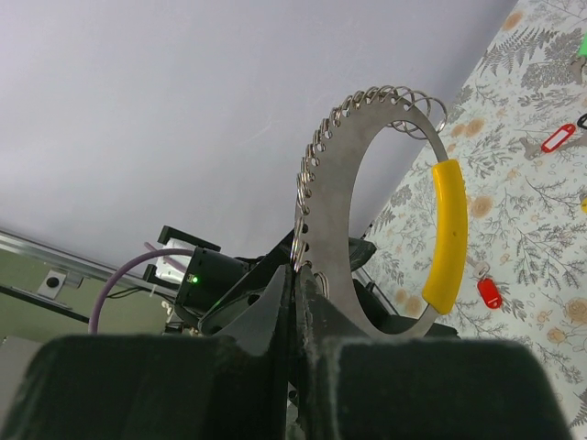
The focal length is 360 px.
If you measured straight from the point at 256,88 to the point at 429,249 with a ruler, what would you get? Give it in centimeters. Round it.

47 centimeters.

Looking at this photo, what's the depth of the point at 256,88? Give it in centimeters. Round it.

74 centimeters.

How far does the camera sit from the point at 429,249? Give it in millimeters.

645 millimeters.

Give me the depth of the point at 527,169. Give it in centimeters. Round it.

53 centimeters.

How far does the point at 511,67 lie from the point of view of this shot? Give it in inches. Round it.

26 inches.

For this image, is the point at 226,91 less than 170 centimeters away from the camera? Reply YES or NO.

YES.

